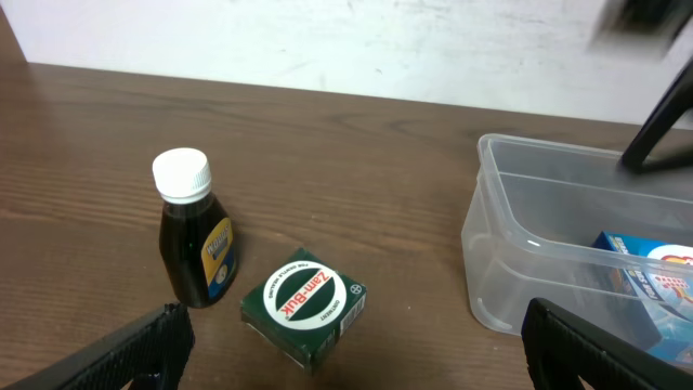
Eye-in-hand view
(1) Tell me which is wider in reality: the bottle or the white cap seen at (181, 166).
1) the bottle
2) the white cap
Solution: 1) the bottle
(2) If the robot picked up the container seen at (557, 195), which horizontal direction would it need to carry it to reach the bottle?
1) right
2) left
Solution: 2) left
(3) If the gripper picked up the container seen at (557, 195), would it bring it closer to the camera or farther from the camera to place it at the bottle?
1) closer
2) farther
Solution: 1) closer
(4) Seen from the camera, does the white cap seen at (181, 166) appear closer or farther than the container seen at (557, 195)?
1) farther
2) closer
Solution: 2) closer
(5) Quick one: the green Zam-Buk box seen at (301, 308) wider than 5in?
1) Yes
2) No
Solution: 2) No
